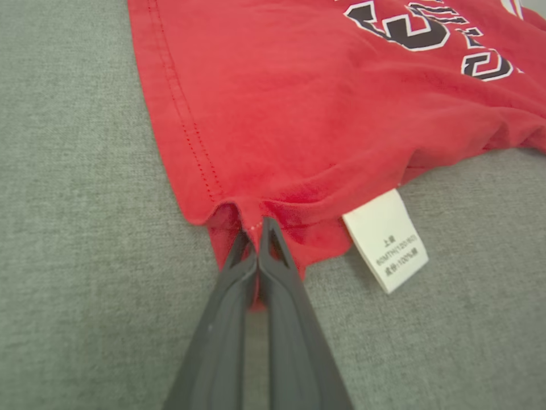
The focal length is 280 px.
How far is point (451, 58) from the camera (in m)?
0.187
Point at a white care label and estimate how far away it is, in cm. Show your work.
Position in the image: (383, 231)
Endpoints: (368, 203), (408, 278)
Size in the image = √((408 - 368)² + (278 - 203)²) = 85 px
Actual size ≈ 3.1 cm
Distance from the camera = focal length × actual size / size in the image = 280 × 3.1 / 85 = 10.2 cm
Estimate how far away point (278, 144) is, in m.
0.123
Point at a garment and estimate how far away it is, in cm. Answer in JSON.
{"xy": [319, 97], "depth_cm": 13.7}
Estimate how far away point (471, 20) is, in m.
0.226
